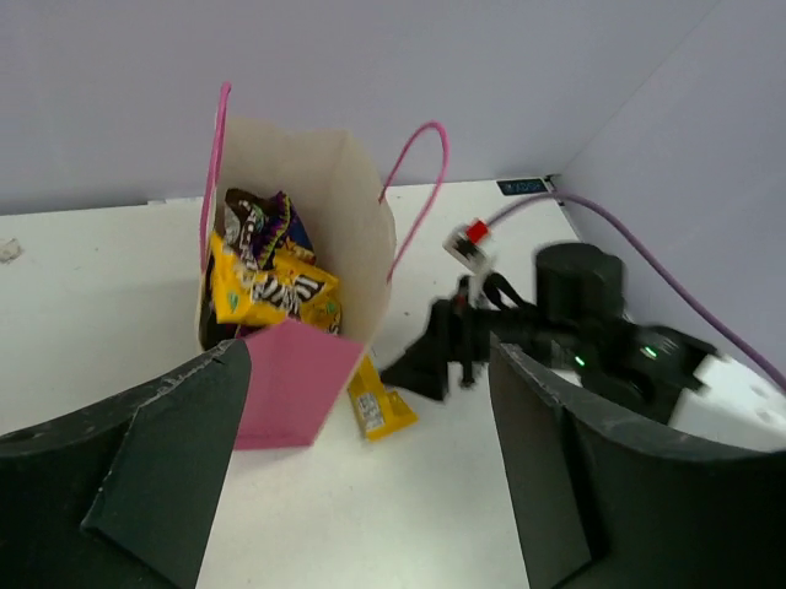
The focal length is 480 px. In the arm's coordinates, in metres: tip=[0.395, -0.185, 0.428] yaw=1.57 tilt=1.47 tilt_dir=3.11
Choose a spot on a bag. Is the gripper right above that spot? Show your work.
Bag: at (303, 365)
Where the gripper would land: (237, 530)
Offset right in the image ≈ 0.013 m
Offset up in the image ≈ 0.083 m
Image right, in the arm's axes = (cos(yaw), sin(yaw)) = (cos(1.57), sin(1.57)) = (0.001, 1.000)
Image up, in the arm's axes = (-sin(yaw), cos(yaw)) = (-1.000, 0.001)
Move = offset right × image right + offset up × image up = 0.013 × (0.001, 1.000) + 0.083 × (-1.000, 0.001) = (-0.083, 0.013) m
Goal = tip + move = (0.395, -0.185) + (-0.083, 0.013) = (0.312, -0.172) m
Distance to move = √((-0.083)² + 0.013²) = 0.084 m
Lined up (within 0.02 m)? 0.084 ≥ 0.02, so no
